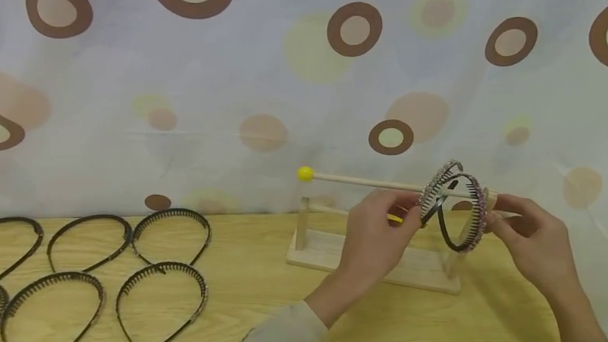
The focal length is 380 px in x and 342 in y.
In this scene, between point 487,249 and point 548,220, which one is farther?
point 487,249

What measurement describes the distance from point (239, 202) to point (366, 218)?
32.8cm

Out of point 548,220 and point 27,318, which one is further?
point 27,318

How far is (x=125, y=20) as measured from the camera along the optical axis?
1.587 feet

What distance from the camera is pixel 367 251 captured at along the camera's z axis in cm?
41.8

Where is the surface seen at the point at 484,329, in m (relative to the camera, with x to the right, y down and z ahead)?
(0.258, 0.251, 0.534)

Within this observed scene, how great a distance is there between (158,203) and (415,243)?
0.456m

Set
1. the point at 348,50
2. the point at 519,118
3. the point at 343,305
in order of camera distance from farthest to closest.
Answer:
the point at 519,118, the point at 348,50, the point at 343,305

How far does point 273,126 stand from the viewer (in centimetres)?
59.4

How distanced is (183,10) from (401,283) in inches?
20.41

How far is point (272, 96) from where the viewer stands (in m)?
0.561

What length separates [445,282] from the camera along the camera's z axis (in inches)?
23.22

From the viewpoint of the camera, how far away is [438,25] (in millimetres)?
512

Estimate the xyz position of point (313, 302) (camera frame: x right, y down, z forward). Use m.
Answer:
(0.011, 0.156, 0.407)

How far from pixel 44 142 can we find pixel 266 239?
37.4 centimetres

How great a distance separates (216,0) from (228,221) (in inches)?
15.55

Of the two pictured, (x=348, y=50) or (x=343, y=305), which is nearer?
(x=343, y=305)

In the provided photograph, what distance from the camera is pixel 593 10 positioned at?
1.621 feet

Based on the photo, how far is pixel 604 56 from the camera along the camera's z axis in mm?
514

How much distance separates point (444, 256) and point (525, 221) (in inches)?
6.81

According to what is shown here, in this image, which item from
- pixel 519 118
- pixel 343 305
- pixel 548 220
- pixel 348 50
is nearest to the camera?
pixel 343 305

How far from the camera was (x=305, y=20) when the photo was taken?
494 millimetres

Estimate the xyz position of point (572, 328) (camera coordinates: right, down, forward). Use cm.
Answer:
(29.6, 19.3, 40.8)
